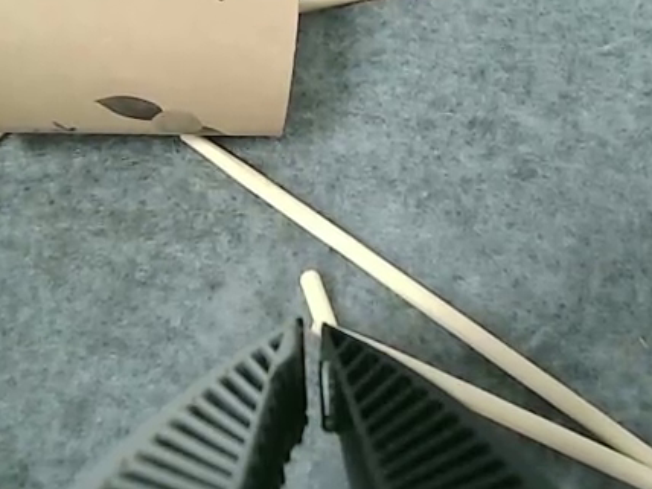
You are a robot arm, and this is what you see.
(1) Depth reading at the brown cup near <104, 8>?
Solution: 13.7 cm
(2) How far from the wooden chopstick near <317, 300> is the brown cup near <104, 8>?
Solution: 7.8 cm
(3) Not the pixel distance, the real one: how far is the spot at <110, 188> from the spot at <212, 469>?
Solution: 10.0 cm
